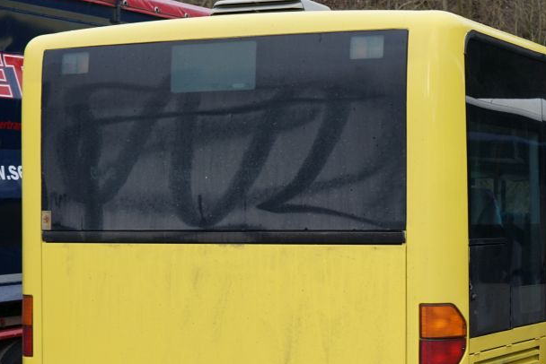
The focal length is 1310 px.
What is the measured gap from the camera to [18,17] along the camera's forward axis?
9385 mm

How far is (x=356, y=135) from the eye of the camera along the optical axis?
622cm

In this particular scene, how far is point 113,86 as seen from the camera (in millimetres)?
6842

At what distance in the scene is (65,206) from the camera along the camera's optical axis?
693cm

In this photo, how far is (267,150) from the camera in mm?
6426

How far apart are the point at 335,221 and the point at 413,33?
0.95 m

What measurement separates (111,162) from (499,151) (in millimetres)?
1986

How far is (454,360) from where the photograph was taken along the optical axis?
600cm

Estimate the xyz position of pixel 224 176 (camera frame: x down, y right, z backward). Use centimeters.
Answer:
(-3, -24, -651)

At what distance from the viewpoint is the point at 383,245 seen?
6.08 meters

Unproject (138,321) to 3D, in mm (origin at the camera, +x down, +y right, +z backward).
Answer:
(710, -683, -6654)

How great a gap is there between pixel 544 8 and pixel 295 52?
25.4m

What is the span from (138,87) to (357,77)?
1.22m

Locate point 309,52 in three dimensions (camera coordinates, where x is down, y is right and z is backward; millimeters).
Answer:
(-629, 178, -6393)

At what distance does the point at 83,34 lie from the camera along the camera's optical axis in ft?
23.0

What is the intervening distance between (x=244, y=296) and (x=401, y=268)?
844 millimetres

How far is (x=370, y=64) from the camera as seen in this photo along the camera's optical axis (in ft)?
20.3

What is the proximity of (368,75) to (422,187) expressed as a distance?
0.61 m
